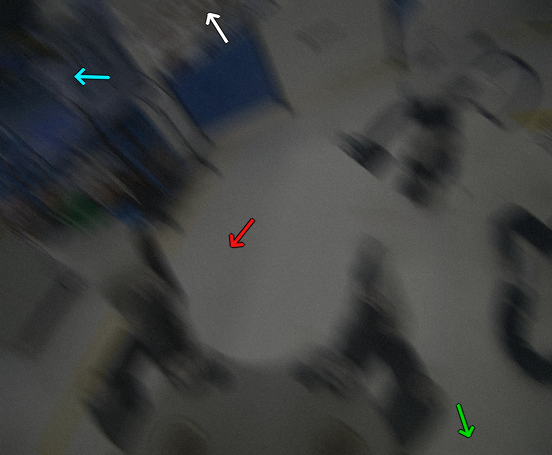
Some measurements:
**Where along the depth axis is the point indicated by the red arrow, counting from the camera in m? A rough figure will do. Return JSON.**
{"value_m": 1.5}

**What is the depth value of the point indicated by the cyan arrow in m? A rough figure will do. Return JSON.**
{"value_m": 1.6}

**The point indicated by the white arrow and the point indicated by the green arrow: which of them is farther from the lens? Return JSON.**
{"value": "point indicated by the white arrow"}

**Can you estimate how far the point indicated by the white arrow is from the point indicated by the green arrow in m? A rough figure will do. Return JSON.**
{"value_m": 3.8}

